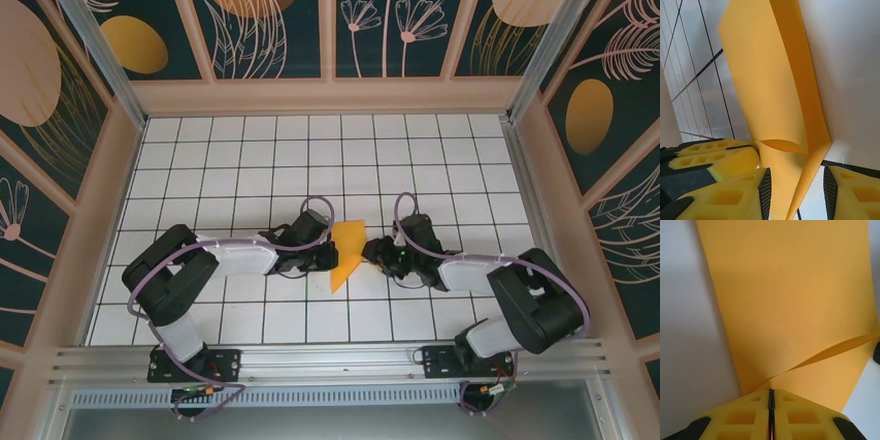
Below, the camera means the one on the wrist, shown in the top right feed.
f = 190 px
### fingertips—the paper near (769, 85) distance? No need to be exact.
About 5 centimetres

